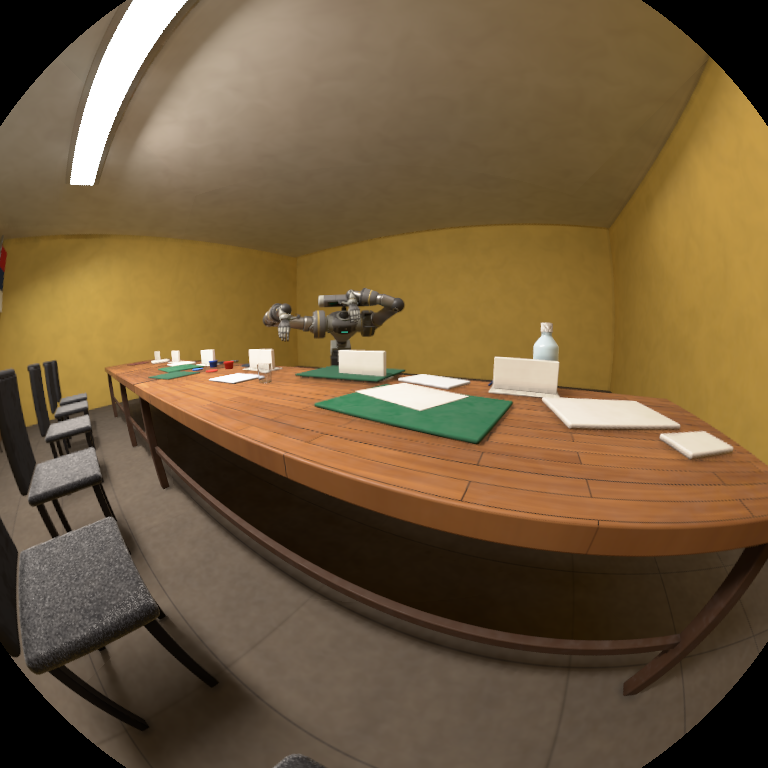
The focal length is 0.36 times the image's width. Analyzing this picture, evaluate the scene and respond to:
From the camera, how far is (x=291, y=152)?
238.4 cm

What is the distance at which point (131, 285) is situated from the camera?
3.55 m

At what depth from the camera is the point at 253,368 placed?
1730mm

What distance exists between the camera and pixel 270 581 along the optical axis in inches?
35.73

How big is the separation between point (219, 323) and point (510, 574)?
22.115 ft

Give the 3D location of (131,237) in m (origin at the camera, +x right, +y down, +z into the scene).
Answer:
(-4.901, -2.843, 3.271)

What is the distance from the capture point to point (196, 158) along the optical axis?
1981 millimetres

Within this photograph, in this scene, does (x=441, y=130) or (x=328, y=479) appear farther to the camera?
(x=441, y=130)

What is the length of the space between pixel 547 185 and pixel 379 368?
157.22 inches

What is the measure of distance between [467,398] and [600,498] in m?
0.59

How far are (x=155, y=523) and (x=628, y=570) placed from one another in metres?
2.48

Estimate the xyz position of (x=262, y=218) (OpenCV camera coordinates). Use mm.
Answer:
(-2287, -3115, 4262)

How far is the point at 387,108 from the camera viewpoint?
1740 millimetres

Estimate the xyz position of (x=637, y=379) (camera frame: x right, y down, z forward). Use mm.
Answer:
(3772, -67, 2935)

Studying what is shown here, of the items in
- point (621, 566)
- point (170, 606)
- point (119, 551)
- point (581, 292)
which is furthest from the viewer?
point (581, 292)

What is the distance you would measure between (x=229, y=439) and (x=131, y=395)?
18.135 feet

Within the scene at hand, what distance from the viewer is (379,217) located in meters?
4.75

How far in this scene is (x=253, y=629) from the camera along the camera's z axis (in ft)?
2.13

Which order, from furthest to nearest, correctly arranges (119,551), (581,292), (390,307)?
(581,292) > (390,307) > (119,551)

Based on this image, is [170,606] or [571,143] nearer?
[170,606]

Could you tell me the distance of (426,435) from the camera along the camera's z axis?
2.019 feet

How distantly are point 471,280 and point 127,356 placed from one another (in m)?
7.07

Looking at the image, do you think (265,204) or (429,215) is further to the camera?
(429,215)
